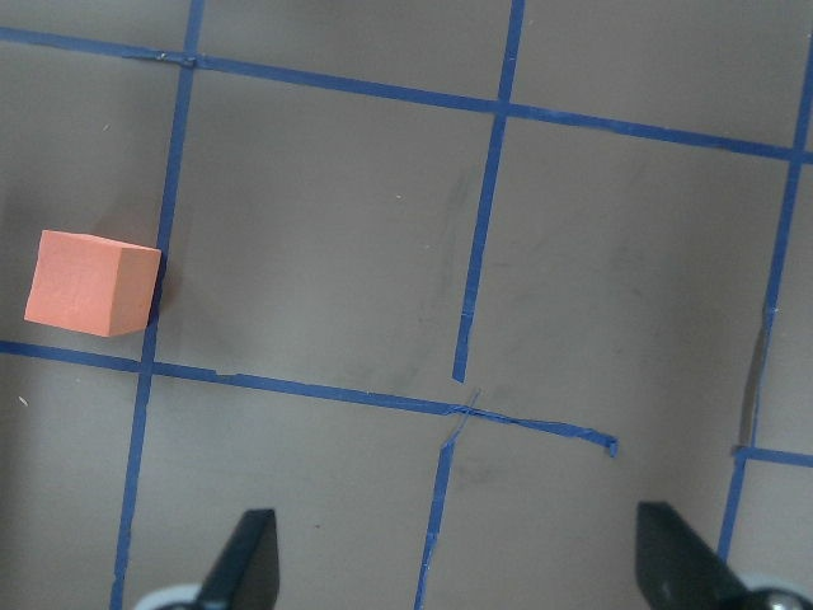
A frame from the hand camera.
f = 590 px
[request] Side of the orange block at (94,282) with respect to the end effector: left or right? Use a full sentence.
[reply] In the photo, the orange block at (94,282) is found to the left of the gripper.
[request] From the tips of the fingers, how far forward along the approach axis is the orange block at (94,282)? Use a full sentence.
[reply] Projected onto the approach axis, the distance from the fingertips to the orange block at (94,282) comes to 24.9cm.
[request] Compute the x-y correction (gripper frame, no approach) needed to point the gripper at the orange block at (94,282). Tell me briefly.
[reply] It's 22.7cm left and 4.6cm up in the gripper's frame.
